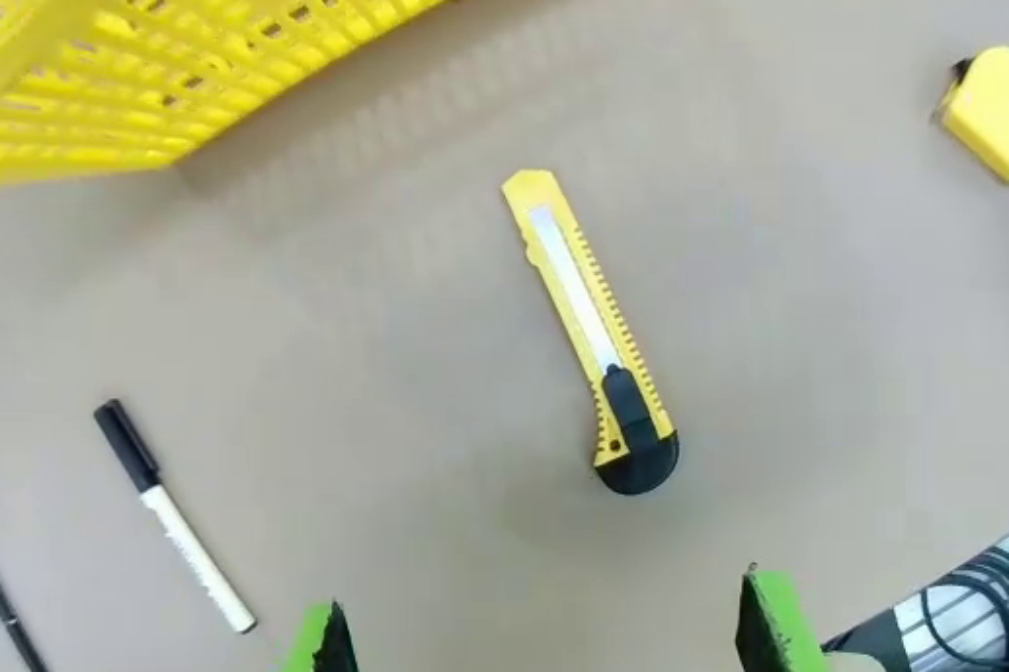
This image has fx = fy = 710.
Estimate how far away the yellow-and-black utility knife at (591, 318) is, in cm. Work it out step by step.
Actual size ≈ 14.4 cm
Edge pixels: (543, 171), (649, 492)
Size in pixels = √((649 - 543)² + (492 - 171)²) = 338 px
Depth = focal length × actual size / size in pixels = 710 × 14.4 / 338 = 30.2 cm
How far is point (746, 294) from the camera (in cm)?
29.2
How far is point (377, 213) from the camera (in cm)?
30.3
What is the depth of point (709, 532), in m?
0.309
